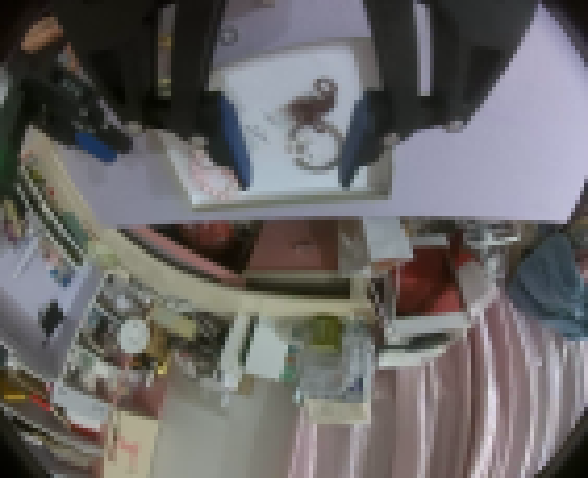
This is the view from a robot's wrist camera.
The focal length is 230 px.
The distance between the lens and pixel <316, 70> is 0.19 metres.
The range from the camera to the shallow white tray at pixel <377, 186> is 0.27 metres.
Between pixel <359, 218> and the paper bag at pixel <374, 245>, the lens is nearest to the paper bag at pixel <374, 245>.
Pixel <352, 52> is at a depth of 0.16 metres.
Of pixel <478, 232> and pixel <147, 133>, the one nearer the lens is pixel <147, 133>.
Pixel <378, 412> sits 0.58 metres from the camera.
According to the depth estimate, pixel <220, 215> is 0.36 metres from the camera.
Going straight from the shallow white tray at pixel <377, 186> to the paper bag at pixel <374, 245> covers 0.27 metres.
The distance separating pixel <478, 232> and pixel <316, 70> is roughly 0.67 metres.
